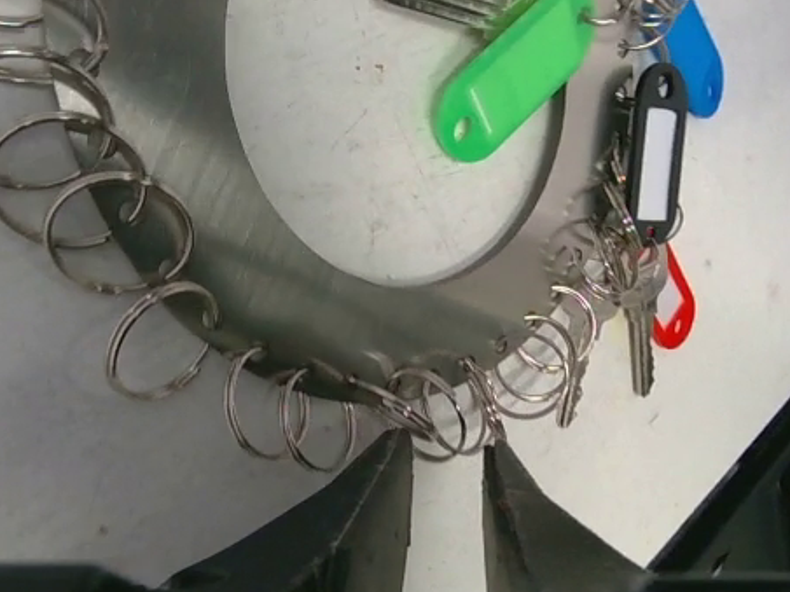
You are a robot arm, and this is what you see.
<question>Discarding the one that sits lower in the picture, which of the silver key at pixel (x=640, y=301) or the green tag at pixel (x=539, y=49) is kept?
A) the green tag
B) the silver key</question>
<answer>A</answer>
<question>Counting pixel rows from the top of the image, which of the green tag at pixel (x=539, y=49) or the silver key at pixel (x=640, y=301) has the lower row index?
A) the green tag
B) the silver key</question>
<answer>A</answer>
